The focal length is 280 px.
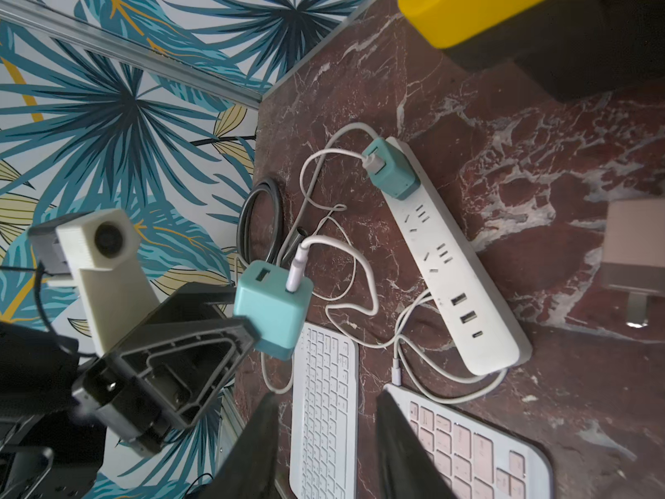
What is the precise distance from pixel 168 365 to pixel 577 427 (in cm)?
26.4

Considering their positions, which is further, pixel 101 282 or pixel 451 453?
pixel 451 453

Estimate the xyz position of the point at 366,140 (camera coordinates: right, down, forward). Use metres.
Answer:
(0.044, -0.133, 0.367)

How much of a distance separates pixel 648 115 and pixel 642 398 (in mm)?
154

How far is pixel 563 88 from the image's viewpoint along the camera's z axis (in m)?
0.18

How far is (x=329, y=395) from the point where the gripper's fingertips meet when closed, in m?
0.33

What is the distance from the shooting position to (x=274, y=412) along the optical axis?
3.44 inches

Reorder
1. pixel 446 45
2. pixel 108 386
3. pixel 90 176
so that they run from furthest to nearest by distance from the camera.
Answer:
pixel 90 176, pixel 108 386, pixel 446 45

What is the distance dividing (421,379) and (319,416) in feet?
0.63

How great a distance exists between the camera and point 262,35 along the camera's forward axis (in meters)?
0.51

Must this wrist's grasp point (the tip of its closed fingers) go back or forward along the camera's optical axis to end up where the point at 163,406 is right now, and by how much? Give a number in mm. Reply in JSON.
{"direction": "forward", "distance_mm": 76}

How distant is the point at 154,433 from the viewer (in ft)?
0.57

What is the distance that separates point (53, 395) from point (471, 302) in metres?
0.31

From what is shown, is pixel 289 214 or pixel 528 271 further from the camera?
pixel 289 214

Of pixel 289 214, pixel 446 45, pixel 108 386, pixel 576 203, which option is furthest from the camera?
pixel 289 214

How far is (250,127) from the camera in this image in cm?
75.2

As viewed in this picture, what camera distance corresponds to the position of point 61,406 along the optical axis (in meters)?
0.20

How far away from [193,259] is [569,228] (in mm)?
711

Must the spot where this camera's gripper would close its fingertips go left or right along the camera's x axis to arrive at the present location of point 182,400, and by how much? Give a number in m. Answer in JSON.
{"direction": "left", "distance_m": 0.092}

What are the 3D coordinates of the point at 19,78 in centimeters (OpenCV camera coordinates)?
(-57.3, -29.2, 48.8)

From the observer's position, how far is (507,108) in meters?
0.23

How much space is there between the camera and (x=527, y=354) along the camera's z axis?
0.663ft

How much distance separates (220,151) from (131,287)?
0.60 meters

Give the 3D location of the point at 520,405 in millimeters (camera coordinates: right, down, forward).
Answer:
(140, 108, 214)

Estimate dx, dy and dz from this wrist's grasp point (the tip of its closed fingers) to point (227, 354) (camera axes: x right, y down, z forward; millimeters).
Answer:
(-61, 9, 72)

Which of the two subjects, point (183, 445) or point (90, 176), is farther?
point (183, 445)

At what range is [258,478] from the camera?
0.07 m
